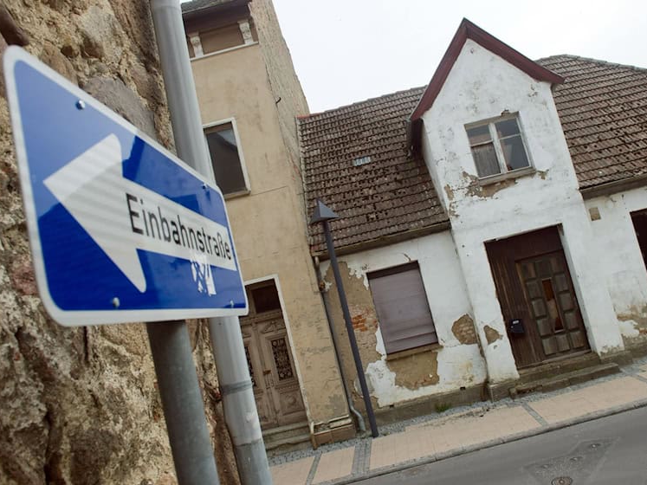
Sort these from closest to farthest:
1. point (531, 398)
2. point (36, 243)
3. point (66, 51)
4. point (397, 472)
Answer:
1. point (36, 243)
2. point (66, 51)
3. point (397, 472)
4. point (531, 398)

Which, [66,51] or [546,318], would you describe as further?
[546,318]

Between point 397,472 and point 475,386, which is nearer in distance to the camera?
point 397,472

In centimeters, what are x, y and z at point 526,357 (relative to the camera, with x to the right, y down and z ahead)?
(433, 246, 1149)

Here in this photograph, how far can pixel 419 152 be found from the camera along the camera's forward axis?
13.0 meters

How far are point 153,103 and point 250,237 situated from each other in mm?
9797

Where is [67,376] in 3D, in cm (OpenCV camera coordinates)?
(-61, 32, 138)

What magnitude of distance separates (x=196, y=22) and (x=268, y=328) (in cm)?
689

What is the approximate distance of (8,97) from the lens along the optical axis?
2.64ft

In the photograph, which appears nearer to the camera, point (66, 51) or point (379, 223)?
point (66, 51)

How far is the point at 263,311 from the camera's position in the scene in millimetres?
12190

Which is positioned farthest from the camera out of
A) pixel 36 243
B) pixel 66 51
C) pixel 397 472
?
pixel 397 472

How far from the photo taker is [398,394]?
1146 centimetres

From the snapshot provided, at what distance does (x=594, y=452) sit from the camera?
22.6ft

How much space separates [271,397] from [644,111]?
11106 mm

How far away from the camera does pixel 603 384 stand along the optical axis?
10.2 metres

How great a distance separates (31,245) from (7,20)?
3.53 feet

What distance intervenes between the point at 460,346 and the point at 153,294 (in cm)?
1108

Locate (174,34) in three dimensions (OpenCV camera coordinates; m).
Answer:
(-0.48, -0.68, 1.84)

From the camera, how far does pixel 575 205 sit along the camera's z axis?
11348 mm

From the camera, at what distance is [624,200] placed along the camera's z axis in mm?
11605

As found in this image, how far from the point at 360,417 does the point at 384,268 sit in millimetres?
3135

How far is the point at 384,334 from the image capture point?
11677mm
